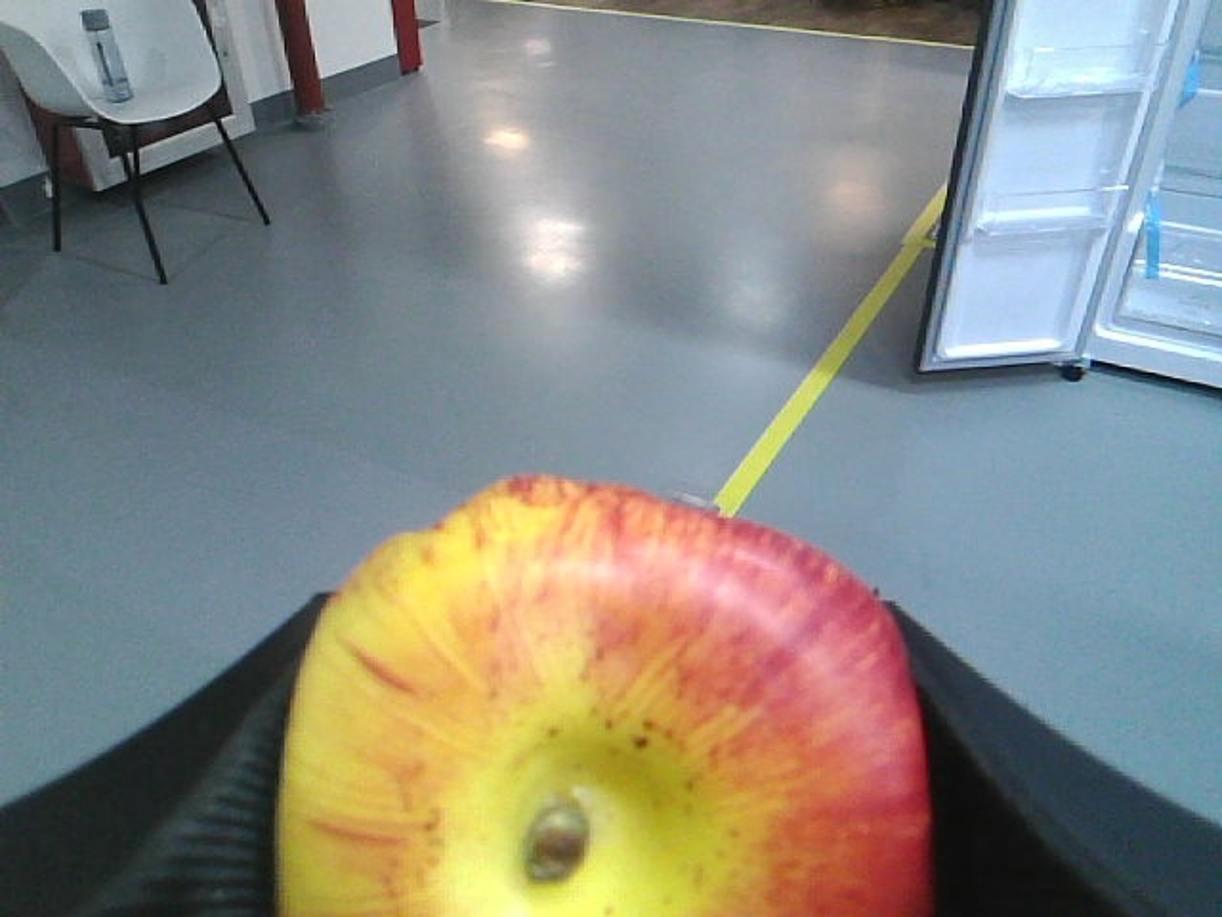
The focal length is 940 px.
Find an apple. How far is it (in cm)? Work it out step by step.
Position in the image: (631, 631)
Opposite edges: (293, 696), (915, 696)
Size in the image = 915 - 293 = 622 px
Real size: about 6.0 cm
Distance from the camera = focal length * real size / size in the image = 940 * 6.0 / 622 = 9.1 cm
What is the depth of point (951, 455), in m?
1.971
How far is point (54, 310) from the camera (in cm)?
261.1
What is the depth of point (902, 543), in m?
1.757
